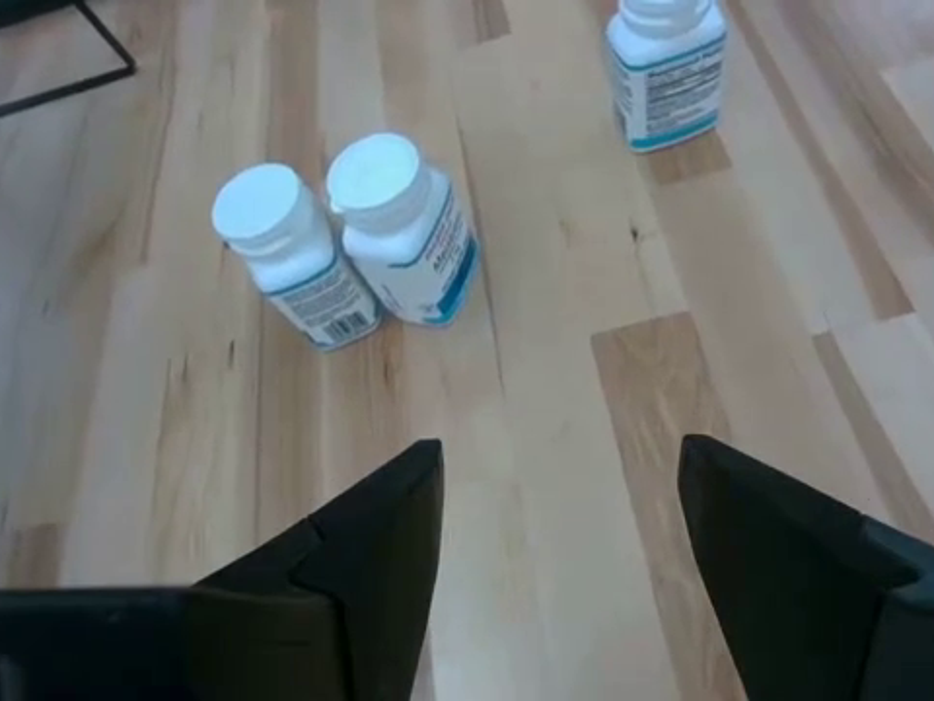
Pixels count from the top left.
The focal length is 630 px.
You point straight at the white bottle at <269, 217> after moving 0.102 meters to the left and 0.023 meters up.
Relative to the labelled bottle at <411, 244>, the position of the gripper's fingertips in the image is lower.
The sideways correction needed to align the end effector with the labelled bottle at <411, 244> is 0.048 meters to the left.
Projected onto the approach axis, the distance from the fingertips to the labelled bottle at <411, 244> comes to 0.161 meters.
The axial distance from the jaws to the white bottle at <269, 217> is 0.155 meters.
